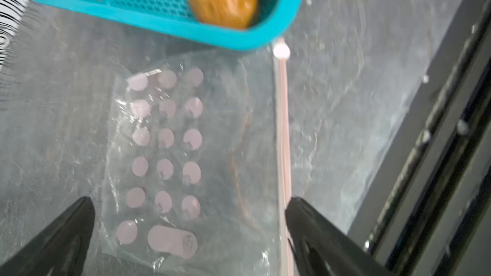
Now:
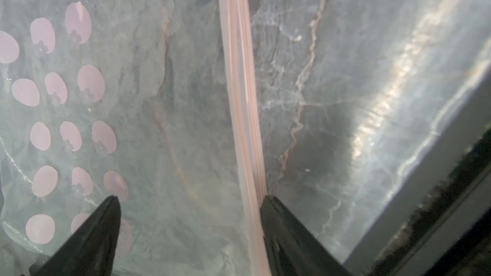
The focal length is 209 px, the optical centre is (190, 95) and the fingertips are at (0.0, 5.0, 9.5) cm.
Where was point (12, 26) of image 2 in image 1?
[151, 100]
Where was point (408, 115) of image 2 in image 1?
[357, 181]
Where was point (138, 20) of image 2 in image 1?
[231, 114]
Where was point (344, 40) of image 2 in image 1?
[328, 143]
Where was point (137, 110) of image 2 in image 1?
[220, 159]
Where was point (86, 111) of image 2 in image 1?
[183, 154]
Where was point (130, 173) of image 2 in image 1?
[205, 198]
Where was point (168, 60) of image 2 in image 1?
[244, 136]
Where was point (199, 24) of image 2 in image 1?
[264, 123]
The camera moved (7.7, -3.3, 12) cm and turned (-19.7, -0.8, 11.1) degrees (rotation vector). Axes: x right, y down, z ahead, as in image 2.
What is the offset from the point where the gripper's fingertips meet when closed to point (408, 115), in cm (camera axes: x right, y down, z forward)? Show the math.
Same point in image 1: (357, 181)
Lens distortion: small
Without the rotation = (357, 181) rotated by (19.7, 0.8, -11.1) degrees = (359, 74)
Shift in x = 359 - 408 = -49 px
Pixels from centre = 359 - 190 = 169 px
Depth = (focal length * move right - pixels from centre * move ahead) / shift = (209 * 7.7 - 169 * 12) / (-49) = (1609.3 - 2028) / (-49) = -418.7 / (-49) = 8.5 cm
Right of the camera = (x - centre x) * depth / focal length = (408 - 190) * 8.5 / 209 = 8.9 cm
Down from the camera = (y - centre y) * depth / focal length = (115 - 95) * 8.5 / 209 = 0.8 cm
Offset = (right, down, depth) - fingertips = (8.9, 0.8, 8.5) - (0.0, 5.0, 9.5) = (8.9, -4.2, -1.0) cm
Between the fingers? no
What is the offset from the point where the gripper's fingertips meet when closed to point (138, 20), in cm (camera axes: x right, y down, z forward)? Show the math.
Same point in image 1: (231, 114)
Lens distortion: small
Without the rotation = (231, 114) rotated by (19.7, 0.8, -11.1) degrees = (231, 32)
Shift in x = 231 - 138 = 93 px
Pixels from centre = 231 - 190 = 41 px
Depth = (focal length * move right - pixels from centre * move ahead) / shift = (209 * 7.7 - 41 * 12) / 93 = (1609.3 - 492) / 93 = 1117.3 / 93 = 12.0 cm
Right of the camera ≈ -3.0 cm
Down from the camera ≈ -4.0 cm
Offset = (right, down, depth) - fingertips = (-3.0, -4.0, 12.0) - (0.0, 5.0, 9.5) = (-3.0, -9.0, 2.5) cm
Between the fingers? no
